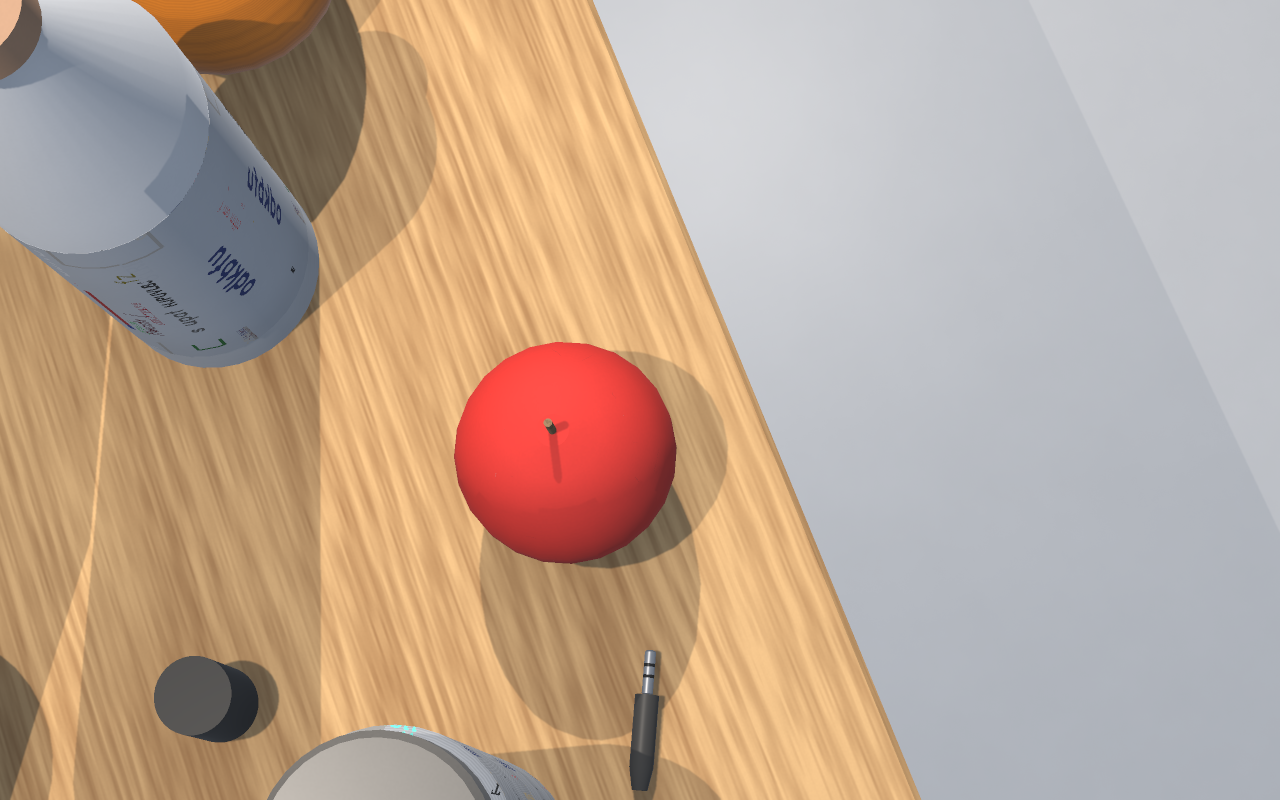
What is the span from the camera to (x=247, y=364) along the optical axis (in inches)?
27.14

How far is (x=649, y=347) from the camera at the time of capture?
678 millimetres

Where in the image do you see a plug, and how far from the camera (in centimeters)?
(644, 728), 64.2 centimeters

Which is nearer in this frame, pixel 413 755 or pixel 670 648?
pixel 413 755

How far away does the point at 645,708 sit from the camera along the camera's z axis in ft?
2.112

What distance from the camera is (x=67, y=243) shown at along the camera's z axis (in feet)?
1.831

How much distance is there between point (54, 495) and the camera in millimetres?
685

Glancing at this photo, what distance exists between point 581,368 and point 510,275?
0.080 metres

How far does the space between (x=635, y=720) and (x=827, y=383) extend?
0.910 m

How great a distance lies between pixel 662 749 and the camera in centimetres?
64.8

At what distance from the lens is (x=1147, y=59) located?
5.160 feet

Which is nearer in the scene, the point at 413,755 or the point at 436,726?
the point at 413,755

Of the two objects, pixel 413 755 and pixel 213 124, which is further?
pixel 213 124

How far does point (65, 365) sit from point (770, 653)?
0.254 m

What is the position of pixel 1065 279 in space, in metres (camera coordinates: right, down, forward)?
(0.315, -0.089, 1.539)

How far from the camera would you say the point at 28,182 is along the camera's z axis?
53.3 cm

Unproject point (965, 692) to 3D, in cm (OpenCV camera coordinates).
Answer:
(23.1, 20.8, 147.6)

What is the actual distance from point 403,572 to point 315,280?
0.339ft
